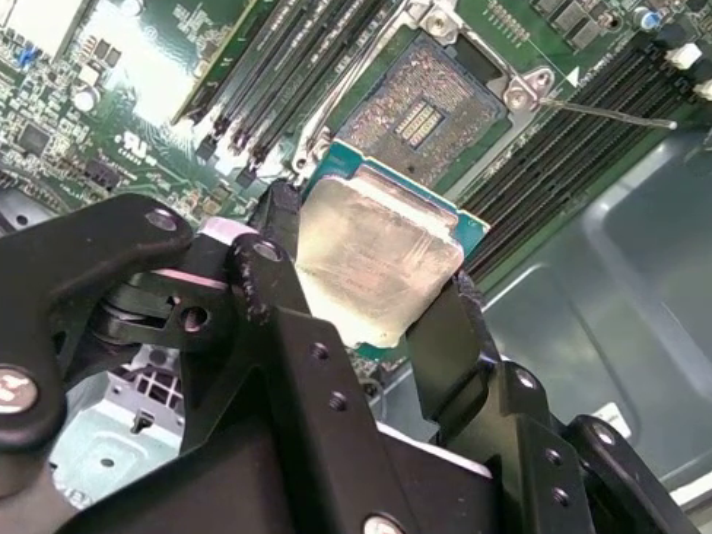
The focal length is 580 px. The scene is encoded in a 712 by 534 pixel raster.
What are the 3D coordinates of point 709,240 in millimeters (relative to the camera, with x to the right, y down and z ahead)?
(132, -10, 223)

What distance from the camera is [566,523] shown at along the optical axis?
81mm

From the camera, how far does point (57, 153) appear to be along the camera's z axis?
260mm

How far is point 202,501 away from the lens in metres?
0.063

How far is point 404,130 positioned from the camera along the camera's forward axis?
0.844 ft

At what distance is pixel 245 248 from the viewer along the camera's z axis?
110 mm

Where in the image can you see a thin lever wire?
[598,111]

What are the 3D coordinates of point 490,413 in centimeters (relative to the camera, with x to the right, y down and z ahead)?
(2.6, 2.8, 11.1)

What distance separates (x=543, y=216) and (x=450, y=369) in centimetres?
17.3

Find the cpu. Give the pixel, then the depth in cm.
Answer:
(374, 257), 14.6 cm

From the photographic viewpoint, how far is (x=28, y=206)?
286 mm

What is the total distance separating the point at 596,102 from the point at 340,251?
166 millimetres

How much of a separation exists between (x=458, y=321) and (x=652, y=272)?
0.137 m

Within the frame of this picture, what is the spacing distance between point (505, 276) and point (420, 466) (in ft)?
0.739

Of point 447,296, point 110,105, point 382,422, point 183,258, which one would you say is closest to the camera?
point 183,258

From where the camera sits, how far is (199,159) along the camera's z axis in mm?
264

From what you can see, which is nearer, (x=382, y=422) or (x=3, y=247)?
(x=3, y=247)

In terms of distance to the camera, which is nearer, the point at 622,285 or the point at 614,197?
the point at 622,285

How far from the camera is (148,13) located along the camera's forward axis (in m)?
0.231
